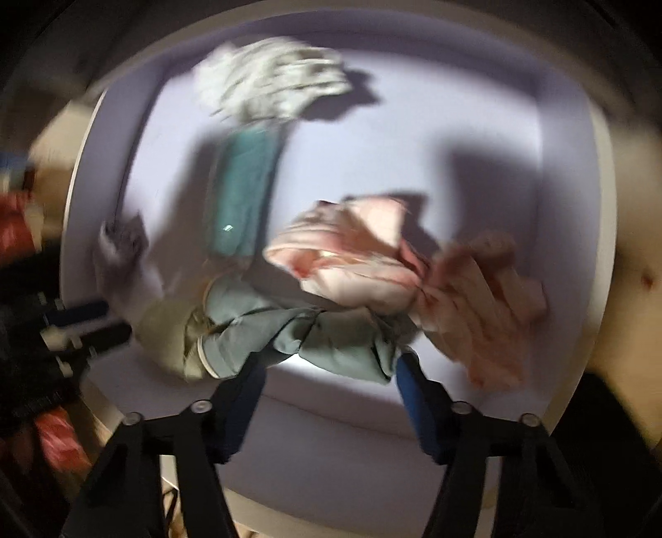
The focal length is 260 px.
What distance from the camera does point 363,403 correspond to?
0.171 metres

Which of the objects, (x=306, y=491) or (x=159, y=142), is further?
(x=159, y=142)

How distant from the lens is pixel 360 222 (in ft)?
0.393

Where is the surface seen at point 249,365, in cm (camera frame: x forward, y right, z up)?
(9.2, -3.1, -3.1)

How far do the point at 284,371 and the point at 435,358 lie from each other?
11.1cm

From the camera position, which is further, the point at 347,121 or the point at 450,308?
the point at 347,121

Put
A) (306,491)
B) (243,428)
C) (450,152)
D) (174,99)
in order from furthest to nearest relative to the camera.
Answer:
1. (174,99)
2. (450,152)
3. (306,491)
4. (243,428)

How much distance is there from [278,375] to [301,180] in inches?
5.64

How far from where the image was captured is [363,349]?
0.366 ft

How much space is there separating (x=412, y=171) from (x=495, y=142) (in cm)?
7.3

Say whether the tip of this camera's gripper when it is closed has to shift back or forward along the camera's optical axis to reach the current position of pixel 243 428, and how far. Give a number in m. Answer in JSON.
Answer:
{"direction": "back", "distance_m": 0.056}

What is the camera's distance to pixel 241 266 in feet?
0.574

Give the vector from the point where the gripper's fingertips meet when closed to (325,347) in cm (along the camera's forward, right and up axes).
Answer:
(-1.2, -0.3, 0.7)

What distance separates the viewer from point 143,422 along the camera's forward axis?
0.184 ft

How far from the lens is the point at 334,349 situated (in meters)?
0.115

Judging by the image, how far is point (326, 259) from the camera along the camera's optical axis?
0.117 meters

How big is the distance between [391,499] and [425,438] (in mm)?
89

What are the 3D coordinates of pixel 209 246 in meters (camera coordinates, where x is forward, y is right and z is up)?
(0.174, -0.090, 0.029)

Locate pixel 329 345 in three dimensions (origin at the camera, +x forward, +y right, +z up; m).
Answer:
(0.116, 0.000, -0.028)

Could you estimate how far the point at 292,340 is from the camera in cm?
12.2

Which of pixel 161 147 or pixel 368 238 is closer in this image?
pixel 368 238

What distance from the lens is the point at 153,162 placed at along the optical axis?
0.617 feet

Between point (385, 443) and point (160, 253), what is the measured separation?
0.247 metres

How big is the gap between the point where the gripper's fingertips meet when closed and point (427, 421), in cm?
6.8

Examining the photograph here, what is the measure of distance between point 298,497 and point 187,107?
32.8 cm

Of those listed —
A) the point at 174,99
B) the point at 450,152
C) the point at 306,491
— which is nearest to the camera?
the point at 306,491

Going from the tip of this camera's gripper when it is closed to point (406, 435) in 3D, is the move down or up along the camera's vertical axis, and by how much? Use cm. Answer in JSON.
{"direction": "down", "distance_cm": 8.2}
